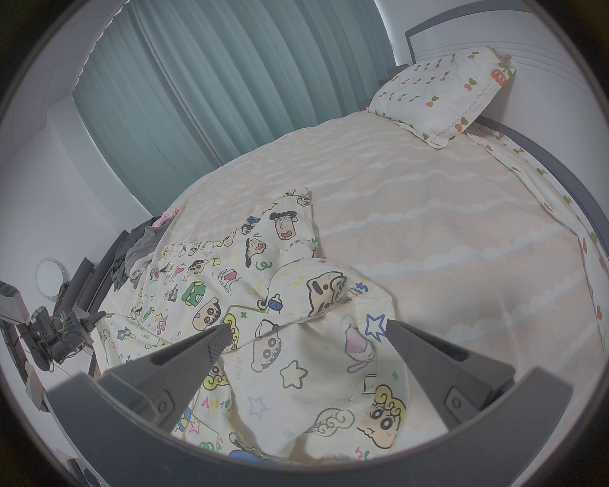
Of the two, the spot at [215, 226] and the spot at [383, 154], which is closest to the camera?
The spot at [383, 154]

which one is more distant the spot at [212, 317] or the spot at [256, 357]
The spot at [212, 317]

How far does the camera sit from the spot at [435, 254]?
5.8 inches

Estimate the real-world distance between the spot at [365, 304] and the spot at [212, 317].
7.6 inches

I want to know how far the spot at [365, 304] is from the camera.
5.4 inches

